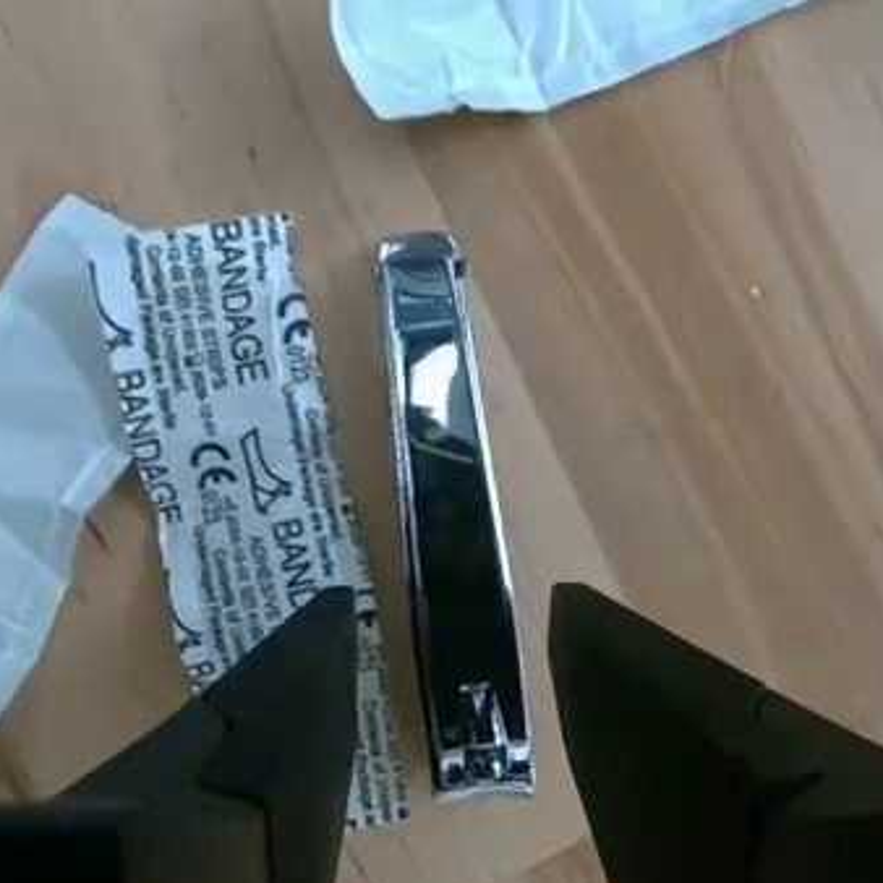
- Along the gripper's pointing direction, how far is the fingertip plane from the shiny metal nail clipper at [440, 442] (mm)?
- 16mm
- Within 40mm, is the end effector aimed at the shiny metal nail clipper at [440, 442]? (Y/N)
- Y
